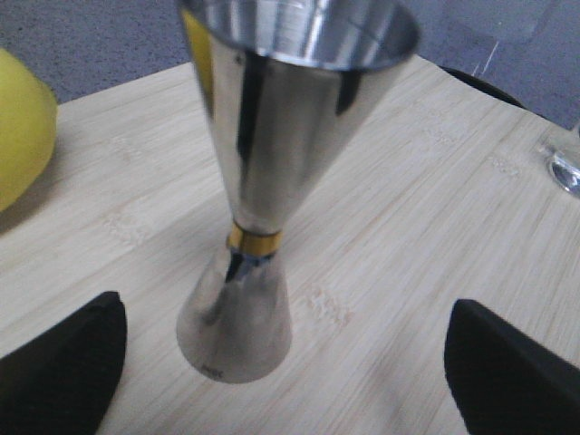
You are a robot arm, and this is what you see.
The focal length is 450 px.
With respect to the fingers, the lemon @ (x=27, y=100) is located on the left.
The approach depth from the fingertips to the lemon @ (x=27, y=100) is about 6.3 cm.
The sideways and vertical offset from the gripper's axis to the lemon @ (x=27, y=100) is 9.0 cm to the left and 4.9 cm up.
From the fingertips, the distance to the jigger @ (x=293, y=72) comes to 7.1 cm.
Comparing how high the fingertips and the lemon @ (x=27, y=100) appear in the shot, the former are lower.
